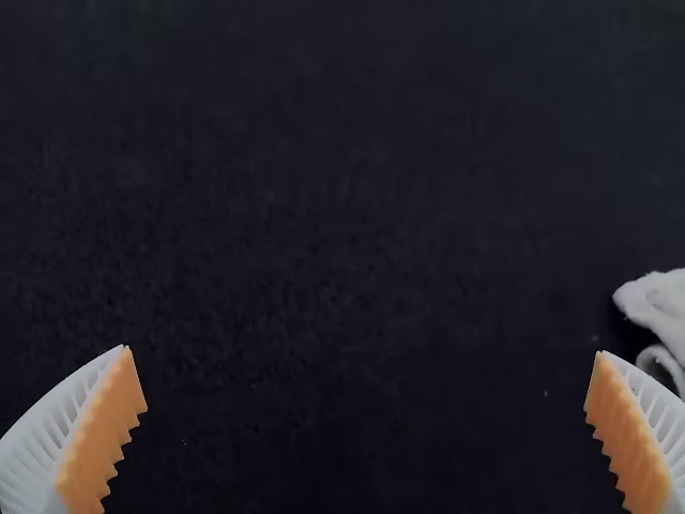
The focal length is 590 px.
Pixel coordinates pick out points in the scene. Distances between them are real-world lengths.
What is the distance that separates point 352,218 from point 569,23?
0.260 meters

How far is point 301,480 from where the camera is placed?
0.174 metres

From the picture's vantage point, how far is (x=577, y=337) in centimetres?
22.4

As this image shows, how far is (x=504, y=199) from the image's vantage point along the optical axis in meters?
0.255

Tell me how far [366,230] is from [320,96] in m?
0.079

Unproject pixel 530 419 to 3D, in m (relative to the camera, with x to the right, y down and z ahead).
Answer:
(0.058, 0.055, 0.201)

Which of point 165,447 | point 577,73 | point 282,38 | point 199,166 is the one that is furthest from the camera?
point 577,73

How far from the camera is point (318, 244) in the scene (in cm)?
22.3

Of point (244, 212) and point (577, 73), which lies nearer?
point (244, 212)

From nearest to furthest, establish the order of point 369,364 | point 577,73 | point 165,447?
1. point 165,447
2. point 369,364
3. point 577,73

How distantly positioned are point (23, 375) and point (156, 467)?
0.060 metres

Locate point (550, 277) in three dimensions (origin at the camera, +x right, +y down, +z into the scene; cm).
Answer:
(7.6, 0.4, 23.7)

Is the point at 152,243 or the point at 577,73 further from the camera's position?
the point at 577,73

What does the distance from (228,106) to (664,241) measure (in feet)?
0.731

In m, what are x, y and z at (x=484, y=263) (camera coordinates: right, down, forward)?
(0.046, -0.002, 0.234)

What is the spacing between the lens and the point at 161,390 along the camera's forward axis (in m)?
0.180

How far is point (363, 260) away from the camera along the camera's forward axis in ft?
0.732

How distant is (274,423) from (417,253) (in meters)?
0.088

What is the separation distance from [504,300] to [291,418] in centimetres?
9.5

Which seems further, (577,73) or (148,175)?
(577,73)

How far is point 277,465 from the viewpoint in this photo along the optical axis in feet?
0.575

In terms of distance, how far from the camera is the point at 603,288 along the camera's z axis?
0.789 feet

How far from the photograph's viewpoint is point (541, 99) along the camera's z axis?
1.003 feet
